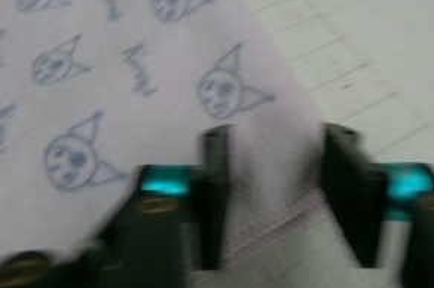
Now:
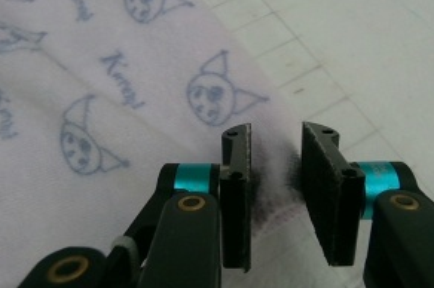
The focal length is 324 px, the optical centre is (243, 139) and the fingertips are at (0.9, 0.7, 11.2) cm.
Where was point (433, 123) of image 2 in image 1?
out of view
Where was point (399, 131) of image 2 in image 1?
out of view
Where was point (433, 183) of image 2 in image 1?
out of view
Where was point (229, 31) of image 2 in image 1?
[271, 32]
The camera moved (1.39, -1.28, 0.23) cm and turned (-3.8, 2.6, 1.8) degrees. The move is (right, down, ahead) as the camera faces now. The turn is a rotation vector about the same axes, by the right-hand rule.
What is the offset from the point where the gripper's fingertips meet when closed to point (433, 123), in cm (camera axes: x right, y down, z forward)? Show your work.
Same point in image 1: out of view, so can't triangulate
Estimated depth ≈ 13.3 cm
Right of the camera = (x - centre x) * depth / focal length = (433 - 243) * 13.3 / 324 = 7.8 cm
Down from the camera = (y - centre y) * depth / focal length = (123 - 139) * 13.3 / 324 = -0.7 cm
From the fingertips = (right, down, depth) - fingertips = (7.8, -0.7, 13.3) - (0.9, 0.7, 11.2) = (6.9, -1.4, 2.1) cm
Between the fingers? no
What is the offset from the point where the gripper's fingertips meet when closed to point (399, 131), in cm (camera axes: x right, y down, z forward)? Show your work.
Same point in image 1: out of view, so can't triangulate
Estimated depth ≈ 13.1 cm
Right of the camera = (x - centre x) * depth / focal length = (399 - 243) * 13.1 / 324 = 6.3 cm
Down from the camera = (y - centre y) * depth / focal length = (131 - 139) * 13.1 / 324 = -0.3 cm
From the fingertips = (right, down, depth) - fingertips = (6.3, -0.3, 13.1) - (0.9, 0.7, 11.2) = (5.4, -1.0, 1.9) cm
Between the fingers? no
